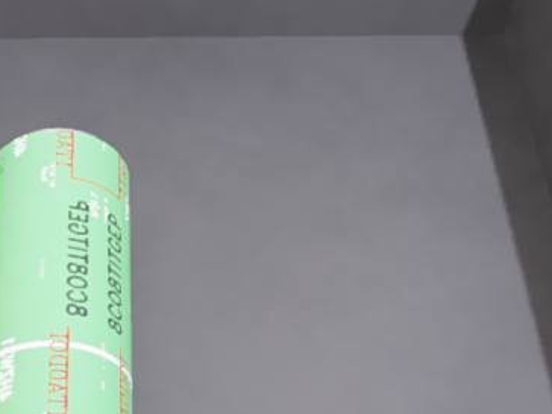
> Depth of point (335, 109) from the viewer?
Point (335, 109) sits 23.4 inches from the camera.
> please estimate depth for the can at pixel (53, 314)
Seen from the camera, the can at pixel (53, 314) lies at a depth of 17.7 inches.
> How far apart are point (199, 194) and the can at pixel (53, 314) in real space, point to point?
Between point (199, 194) and the can at pixel (53, 314), the distance is 4.8 inches.
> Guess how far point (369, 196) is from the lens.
The distance from the camera to point (369, 196) is 22.2 inches.
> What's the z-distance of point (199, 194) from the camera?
Point (199, 194) sits 22.0 inches from the camera.
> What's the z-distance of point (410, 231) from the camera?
Measured from the camera, point (410, 231) is 21.8 inches away.
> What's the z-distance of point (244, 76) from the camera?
The distance between the lens and point (244, 76) is 23.8 inches.
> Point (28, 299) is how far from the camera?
The estimated depth of point (28, 299) from the camera is 17.9 inches.
